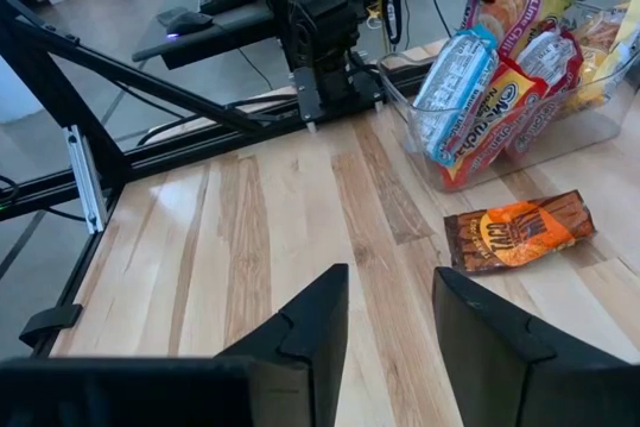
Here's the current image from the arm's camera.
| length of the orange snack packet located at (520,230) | 11.9 centimeters |
